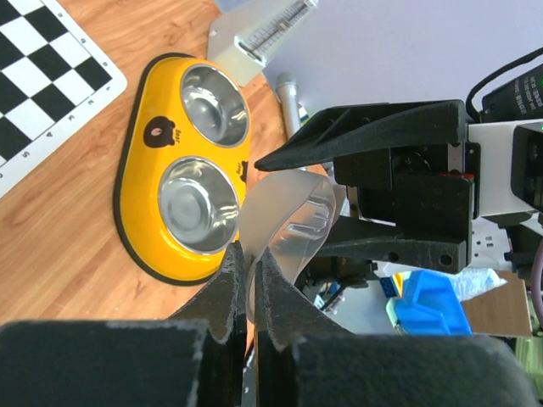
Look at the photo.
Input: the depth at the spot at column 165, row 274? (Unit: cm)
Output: 47.8 centimetres
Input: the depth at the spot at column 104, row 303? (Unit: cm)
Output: 41.7 centimetres
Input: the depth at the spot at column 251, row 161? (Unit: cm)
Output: 67.5 centimetres
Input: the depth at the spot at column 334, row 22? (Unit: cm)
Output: 72.4 centimetres
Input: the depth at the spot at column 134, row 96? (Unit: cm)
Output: 51.5 centimetres
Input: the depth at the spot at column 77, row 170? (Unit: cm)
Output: 42.9 centimetres
